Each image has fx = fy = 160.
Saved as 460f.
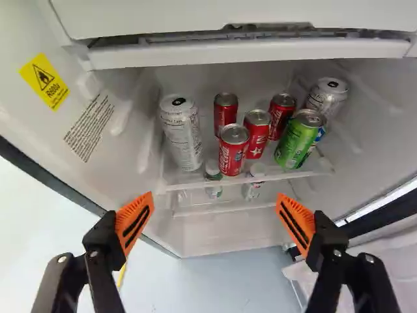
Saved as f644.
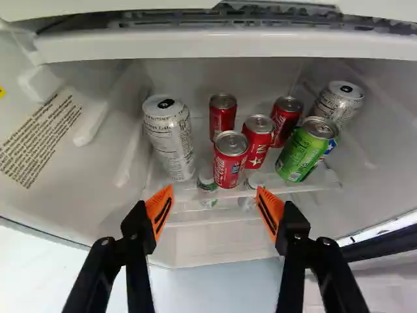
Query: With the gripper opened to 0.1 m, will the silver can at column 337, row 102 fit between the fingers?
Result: yes
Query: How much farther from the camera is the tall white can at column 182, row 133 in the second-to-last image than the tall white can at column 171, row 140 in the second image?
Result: 0.042 m
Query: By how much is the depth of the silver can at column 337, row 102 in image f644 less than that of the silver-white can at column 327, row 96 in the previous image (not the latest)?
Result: 0.038 m
